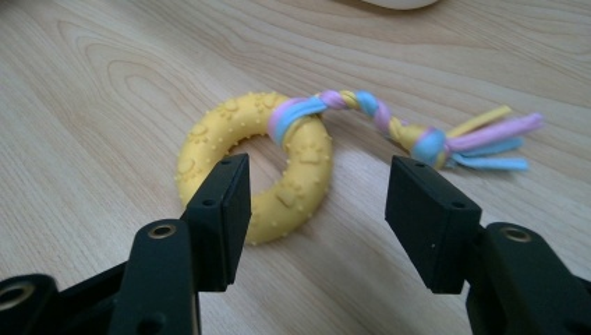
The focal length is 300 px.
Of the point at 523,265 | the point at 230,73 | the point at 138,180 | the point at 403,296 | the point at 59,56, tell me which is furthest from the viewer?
the point at 59,56

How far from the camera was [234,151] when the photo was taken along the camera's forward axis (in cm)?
15.1

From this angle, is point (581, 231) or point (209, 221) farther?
point (581, 231)

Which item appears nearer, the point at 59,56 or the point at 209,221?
the point at 209,221

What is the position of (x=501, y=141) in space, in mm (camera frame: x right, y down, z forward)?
(88, -11, 128)

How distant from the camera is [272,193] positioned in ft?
0.390

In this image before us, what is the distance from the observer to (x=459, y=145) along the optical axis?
0.124 meters

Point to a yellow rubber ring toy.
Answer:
[209, 140]

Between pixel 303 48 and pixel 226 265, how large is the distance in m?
0.140

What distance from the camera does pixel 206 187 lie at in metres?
0.078

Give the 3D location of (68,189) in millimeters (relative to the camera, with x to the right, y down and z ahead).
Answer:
(-117, 11, 156)

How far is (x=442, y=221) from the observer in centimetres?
7.1

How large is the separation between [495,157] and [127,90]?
19.9cm

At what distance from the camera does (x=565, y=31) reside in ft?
0.505

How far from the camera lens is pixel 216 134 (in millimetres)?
138

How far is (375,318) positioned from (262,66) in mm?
139

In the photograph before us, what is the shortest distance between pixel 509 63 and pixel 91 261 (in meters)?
0.221

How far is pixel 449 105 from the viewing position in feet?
0.475
